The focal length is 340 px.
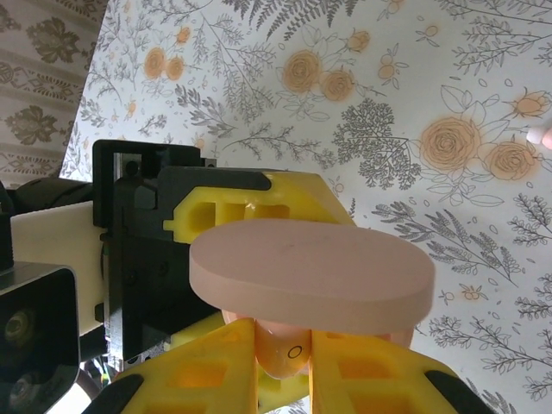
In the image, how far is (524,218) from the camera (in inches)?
8.90

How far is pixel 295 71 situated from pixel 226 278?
28.9cm

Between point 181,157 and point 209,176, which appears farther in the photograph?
point 181,157

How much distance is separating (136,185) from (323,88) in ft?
0.755

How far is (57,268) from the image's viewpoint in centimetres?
9.8

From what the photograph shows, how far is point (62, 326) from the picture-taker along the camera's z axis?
0.099 metres

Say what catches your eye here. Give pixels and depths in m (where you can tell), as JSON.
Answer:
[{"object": "tiny pale nub", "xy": [540, 134]}, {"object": "open lid", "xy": [310, 272], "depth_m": 0.071}]

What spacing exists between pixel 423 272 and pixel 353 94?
0.246 m

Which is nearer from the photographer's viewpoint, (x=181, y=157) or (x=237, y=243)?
(x=237, y=243)

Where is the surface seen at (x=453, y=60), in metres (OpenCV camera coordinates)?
(0.131, -0.109, 0.249)

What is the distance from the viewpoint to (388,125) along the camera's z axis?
27.4 centimetres

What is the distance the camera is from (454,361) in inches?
9.71

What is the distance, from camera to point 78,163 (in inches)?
20.33

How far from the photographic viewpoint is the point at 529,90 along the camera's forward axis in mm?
225

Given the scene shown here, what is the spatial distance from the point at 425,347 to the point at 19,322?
10.27 inches

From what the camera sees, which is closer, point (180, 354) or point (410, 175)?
point (180, 354)

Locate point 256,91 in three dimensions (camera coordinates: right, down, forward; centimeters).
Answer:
(-2.2, -11.7, 34.2)

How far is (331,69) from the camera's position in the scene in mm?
300
